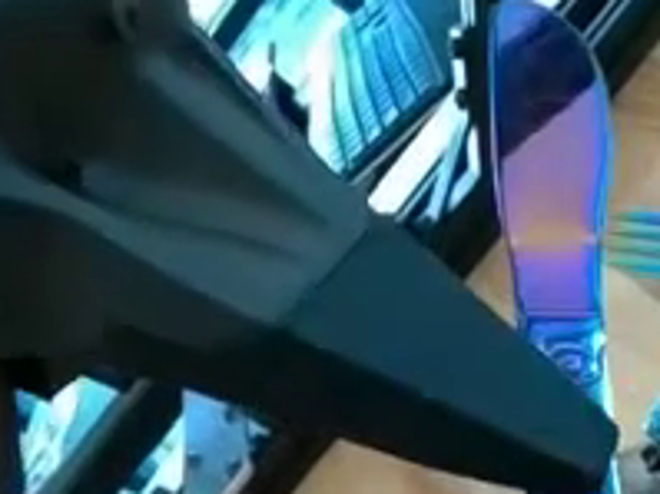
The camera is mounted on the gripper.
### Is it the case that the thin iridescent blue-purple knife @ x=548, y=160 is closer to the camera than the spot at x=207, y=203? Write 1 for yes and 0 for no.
0

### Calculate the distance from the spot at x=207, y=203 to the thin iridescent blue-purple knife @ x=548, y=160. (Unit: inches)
1.9

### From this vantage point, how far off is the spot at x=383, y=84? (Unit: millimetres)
974

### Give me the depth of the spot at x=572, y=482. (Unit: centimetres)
10.3

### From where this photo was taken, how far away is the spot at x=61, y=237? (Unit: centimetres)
10.8

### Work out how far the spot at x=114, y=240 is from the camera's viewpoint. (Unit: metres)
0.107

